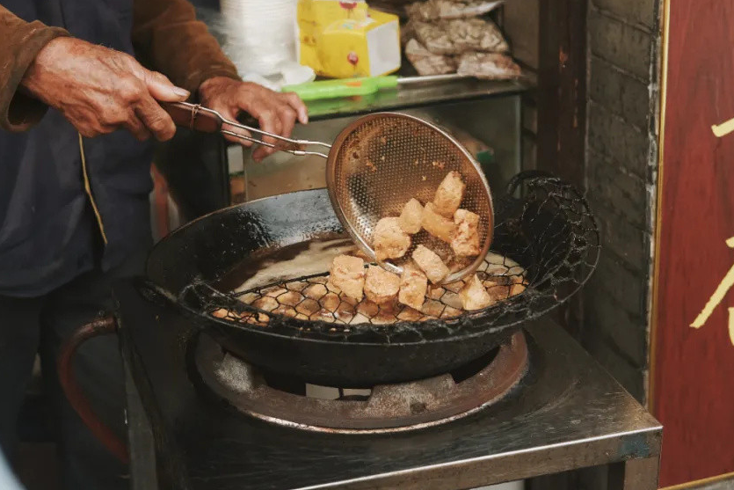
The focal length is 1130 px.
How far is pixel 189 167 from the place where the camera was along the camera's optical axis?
3084mm

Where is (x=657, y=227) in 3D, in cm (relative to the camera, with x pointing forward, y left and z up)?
(233, -60, 4)

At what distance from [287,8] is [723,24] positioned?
4.43 ft

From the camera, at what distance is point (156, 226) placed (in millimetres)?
3714

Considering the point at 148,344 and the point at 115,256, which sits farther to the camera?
the point at 115,256

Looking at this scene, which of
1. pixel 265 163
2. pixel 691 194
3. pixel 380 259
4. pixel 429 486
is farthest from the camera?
pixel 265 163

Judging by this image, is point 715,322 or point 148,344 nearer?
point 148,344

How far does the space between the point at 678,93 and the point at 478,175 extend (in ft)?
2.33

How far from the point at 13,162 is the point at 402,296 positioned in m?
1.00

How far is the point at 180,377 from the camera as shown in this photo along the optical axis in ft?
5.84

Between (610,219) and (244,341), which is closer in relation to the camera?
(244,341)

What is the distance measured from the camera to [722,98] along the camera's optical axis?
2.26 meters

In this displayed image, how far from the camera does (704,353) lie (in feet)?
8.06

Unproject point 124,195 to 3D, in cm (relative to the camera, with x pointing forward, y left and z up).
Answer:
(246, 53, 11)

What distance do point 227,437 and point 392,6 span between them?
6.54ft

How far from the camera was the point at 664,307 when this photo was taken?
2.40m

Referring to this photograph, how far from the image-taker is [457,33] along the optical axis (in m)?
3.00

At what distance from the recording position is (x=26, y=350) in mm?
2529

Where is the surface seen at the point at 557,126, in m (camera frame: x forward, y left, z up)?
(2.62, -0.44, 0.28)

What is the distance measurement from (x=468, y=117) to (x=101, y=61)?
52.3 inches

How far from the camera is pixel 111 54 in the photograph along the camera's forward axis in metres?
1.76

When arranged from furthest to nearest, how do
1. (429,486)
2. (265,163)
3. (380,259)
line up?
(265,163)
(380,259)
(429,486)

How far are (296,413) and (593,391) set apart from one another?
1.49 ft
